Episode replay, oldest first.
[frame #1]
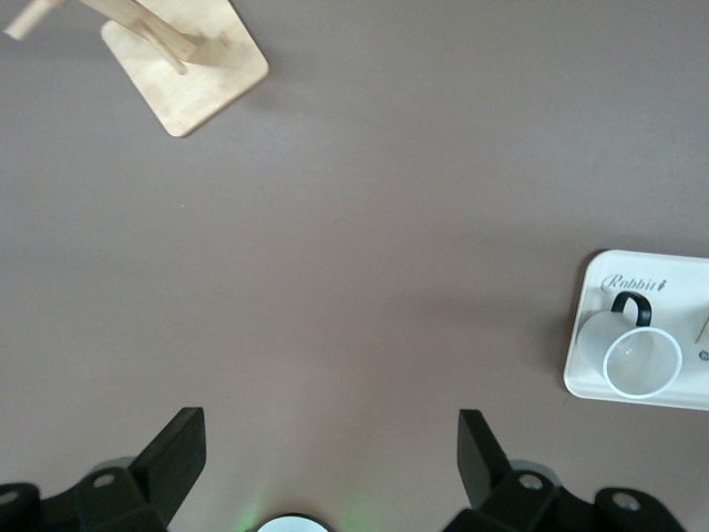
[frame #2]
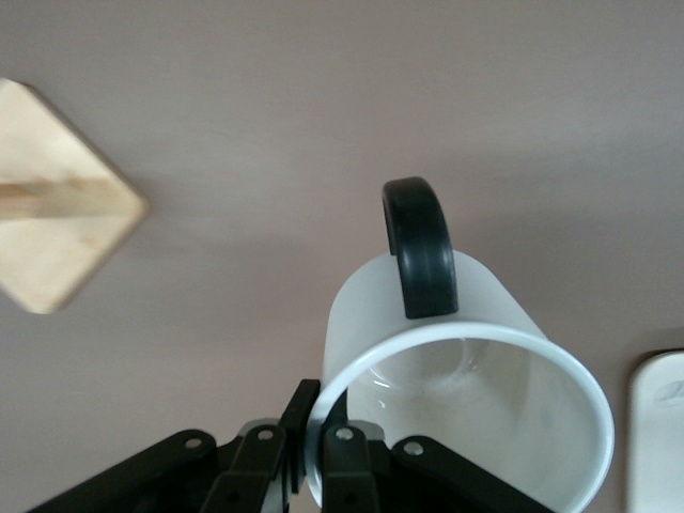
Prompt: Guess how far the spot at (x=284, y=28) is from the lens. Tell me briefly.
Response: Somewhere near 35.3cm.

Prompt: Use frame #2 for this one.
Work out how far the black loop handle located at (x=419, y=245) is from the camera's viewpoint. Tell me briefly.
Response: Close to 11.9cm.

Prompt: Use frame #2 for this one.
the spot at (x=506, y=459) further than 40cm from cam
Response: No

